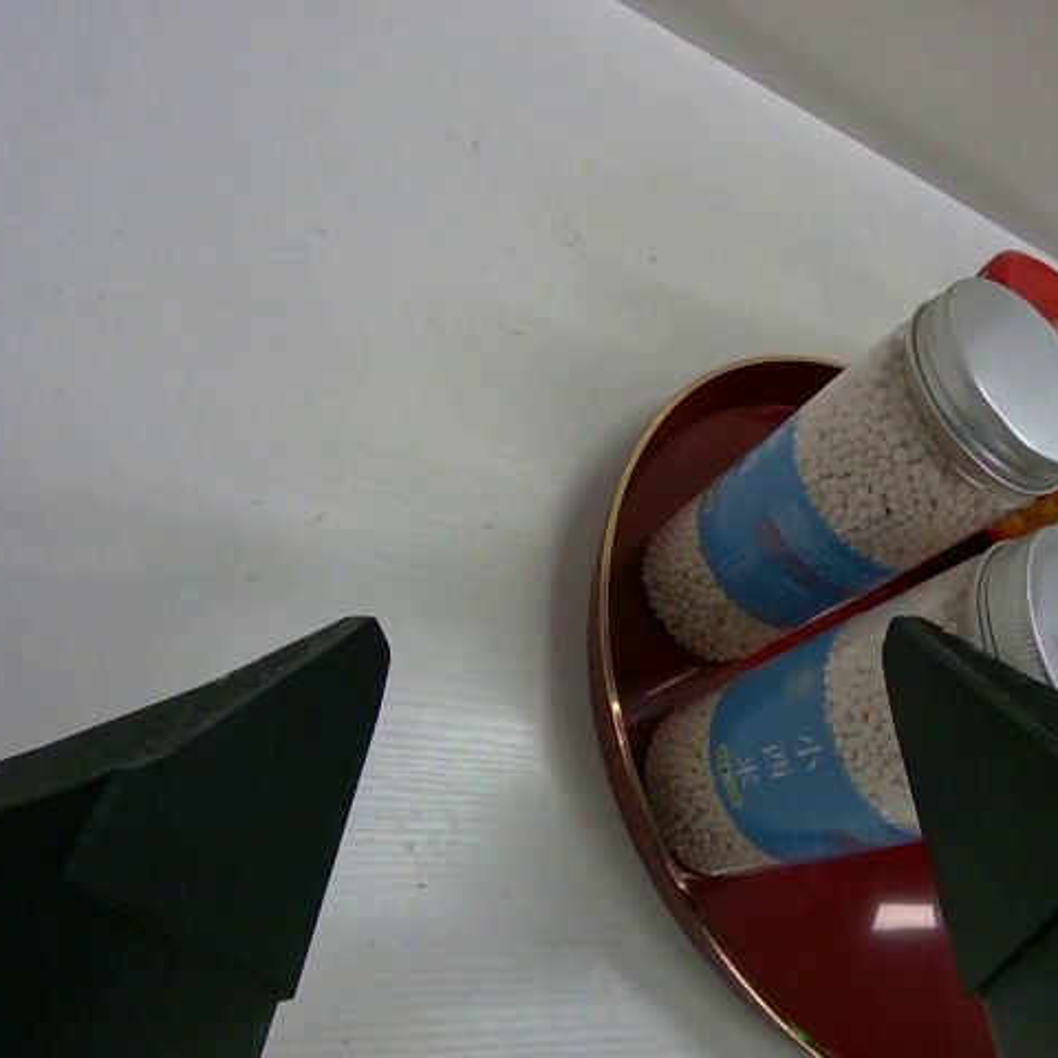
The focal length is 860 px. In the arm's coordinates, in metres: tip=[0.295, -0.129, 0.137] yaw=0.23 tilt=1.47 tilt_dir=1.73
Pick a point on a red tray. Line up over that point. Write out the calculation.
Red tray: at (851, 970)
Spot straight below the gripper: (400, 806)
Error right in the picture: about 0.161 m
Error up in the picture: about -0.033 m
Picture right, in the arm's axes = (cos(yaw), sin(yaw)) = (cos(0.23), sin(0.23)) = (0.974, 0.228)
Picture up, in the arm's axes = (-sin(yaw), cos(yaw)) = (-0.228, 0.974)
Move = error right * picture right + error up * picture up = 0.161 * (0.974, 0.228) + (-0.033) * (-0.228, 0.974) = (0.164, 0.005) m
Target = tip + move = (0.295, -0.129) + (0.164, 0.005) = (0.459, -0.124) m
Length of the move = sqrt(0.164^2 + 0.005^2) = 0.164 m
Lined up already (within 0.02 m)? 0.164 >= 0.02, so no
